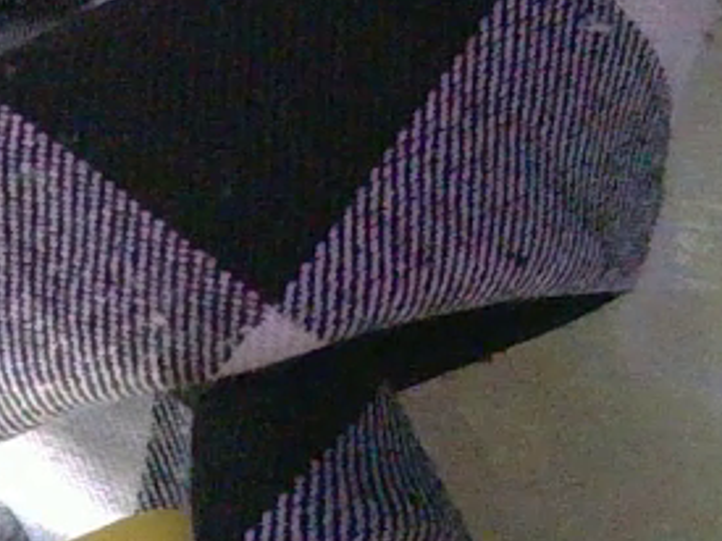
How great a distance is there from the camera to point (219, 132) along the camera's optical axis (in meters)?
0.076

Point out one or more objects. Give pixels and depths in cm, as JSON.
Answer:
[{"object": "checked cloth", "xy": [269, 127], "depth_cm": 7.6}]

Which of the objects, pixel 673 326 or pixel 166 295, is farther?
pixel 673 326

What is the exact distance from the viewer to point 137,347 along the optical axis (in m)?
0.075

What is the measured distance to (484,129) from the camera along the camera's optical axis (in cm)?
8.2

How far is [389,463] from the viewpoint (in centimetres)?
8.0

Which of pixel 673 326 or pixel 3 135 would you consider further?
pixel 673 326

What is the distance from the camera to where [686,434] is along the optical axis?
0.161 metres

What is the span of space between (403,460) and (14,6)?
0.100 meters

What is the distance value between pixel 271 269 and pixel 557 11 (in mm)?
32

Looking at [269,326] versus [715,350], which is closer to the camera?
[269,326]

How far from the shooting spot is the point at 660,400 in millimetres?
161

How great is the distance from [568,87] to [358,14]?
0.019m

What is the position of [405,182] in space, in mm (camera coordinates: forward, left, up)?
(79, -3, 7)

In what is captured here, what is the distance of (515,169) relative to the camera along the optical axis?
8.4 centimetres

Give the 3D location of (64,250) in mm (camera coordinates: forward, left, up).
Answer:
(75, 22, 1)

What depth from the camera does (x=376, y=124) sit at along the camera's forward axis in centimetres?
7.8
